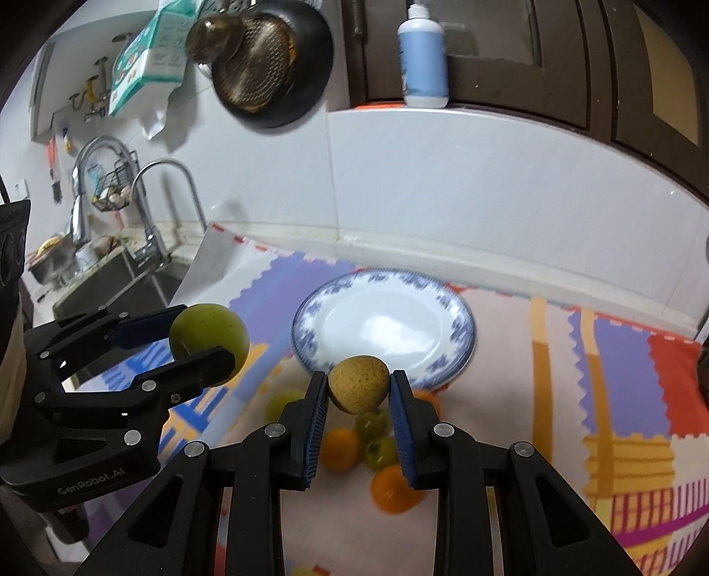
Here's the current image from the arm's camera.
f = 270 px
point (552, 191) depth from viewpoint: 0.254 meters
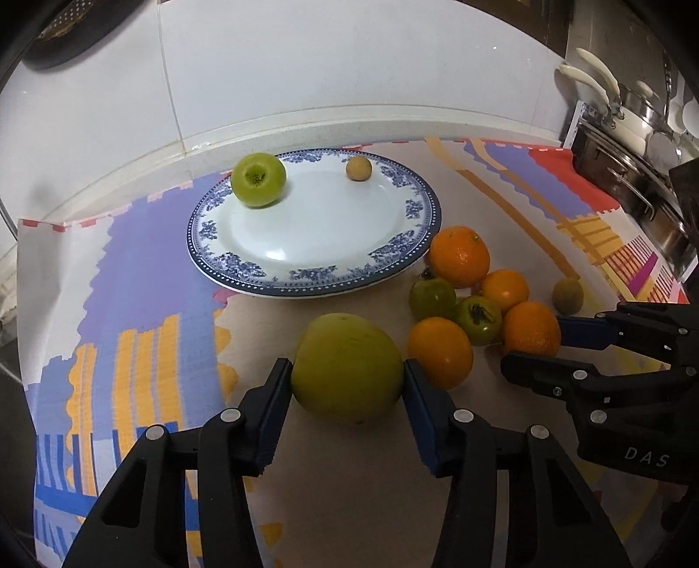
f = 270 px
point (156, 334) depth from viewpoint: 0.149 meters
